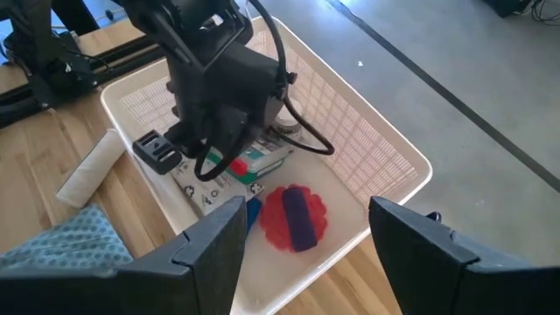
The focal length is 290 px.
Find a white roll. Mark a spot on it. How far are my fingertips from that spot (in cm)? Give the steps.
Where the fingertips would meet: pixel (312, 206), depth ≈ 10.9 cm
White roll: pixel (79, 188), depth ≈ 51.3 cm
Forward = object depth − fingertip depth = 51.3 − 10.9 = 40.4 cm
Right of the fingertips ≈ -38.4 cm
Down from the fingertips ≈ 3.8 cm
Straight-line distance = √(forward² + right² + down²) = √(40.4² + (-38.4)² + 3.8²) = 55.9 cm
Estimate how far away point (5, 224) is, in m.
0.515
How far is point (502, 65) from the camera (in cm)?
199.8
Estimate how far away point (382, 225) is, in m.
0.094
